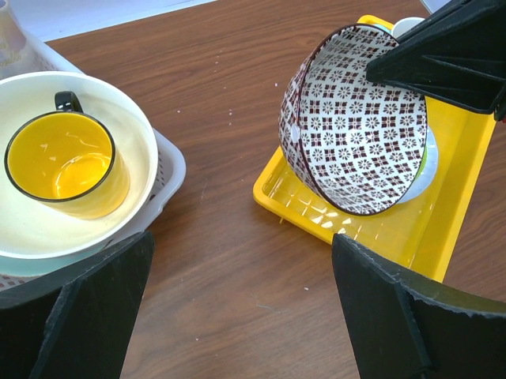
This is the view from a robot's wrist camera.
- How far to the left or right of where the gripper is pointing is the yellow mug at pixel <64, 161>? No need to be exact. Tell me briefly.
- Best guess: 20 centimeters to the left.
- The patterned bowl at pixel <353, 132>, relative to the gripper: left side or right side? Tell me briefly.
- The patterned bowl at pixel <353, 132>? right.
- What is the distance between the camera and the yellow mug at pixel <64, 161>? No need to be exact. Tell me briefly.
- Approximately 33 centimeters.
- How far back from the lens is the patterned bowl at pixel <353, 132>? No need to be exact. Tell me briefly.
- About 24 centimeters.
